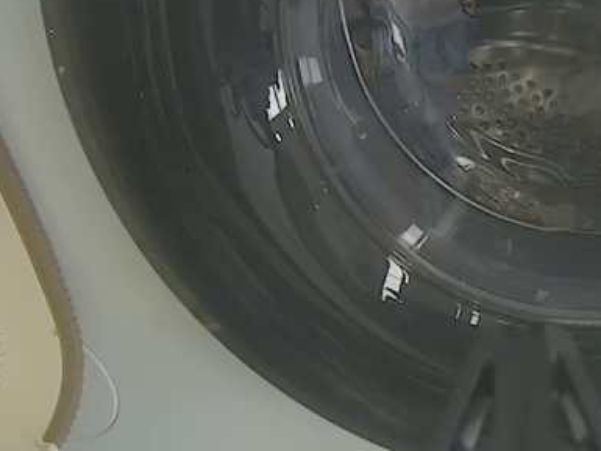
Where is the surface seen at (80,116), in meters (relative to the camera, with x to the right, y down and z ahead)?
(-0.098, -0.051, 0.400)

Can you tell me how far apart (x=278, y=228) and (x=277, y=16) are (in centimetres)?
10.7

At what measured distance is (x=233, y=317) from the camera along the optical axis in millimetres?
430

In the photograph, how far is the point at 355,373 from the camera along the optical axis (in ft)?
1.397

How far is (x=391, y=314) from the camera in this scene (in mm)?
421

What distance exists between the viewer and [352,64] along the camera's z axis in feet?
1.296

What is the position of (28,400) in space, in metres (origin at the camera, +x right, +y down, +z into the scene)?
(-0.153, 0.103, 0.516)

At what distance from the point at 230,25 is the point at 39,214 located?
0.642 feet

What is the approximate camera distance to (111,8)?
0.373 meters

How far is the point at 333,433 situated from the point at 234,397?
6.8cm

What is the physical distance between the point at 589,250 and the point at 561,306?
1.37 inches

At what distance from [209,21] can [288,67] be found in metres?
0.042

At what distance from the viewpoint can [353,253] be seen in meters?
0.420

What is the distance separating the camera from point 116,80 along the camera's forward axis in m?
0.388

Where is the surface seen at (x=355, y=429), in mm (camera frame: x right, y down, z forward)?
(31, 116, 441)

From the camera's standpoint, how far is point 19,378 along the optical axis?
52.2 cm

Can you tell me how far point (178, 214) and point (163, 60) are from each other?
0.255 ft

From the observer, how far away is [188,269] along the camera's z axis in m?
0.424
